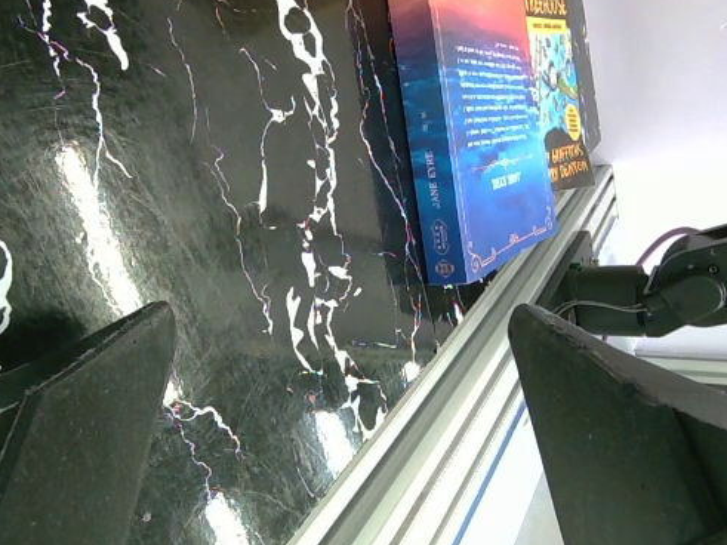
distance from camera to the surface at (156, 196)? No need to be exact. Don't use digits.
One hundred seventy-three millimetres
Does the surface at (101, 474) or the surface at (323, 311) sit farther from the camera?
The surface at (323, 311)
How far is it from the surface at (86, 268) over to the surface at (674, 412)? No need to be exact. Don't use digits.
One hundred forty millimetres
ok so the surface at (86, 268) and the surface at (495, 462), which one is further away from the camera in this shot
The surface at (495, 462)
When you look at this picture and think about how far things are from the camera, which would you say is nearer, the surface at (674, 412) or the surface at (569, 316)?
The surface at (674, 412)
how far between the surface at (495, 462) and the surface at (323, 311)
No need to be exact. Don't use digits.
Two hundred eleven millimetres
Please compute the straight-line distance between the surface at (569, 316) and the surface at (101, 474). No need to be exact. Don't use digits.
Four hundred sixty-one millimetres
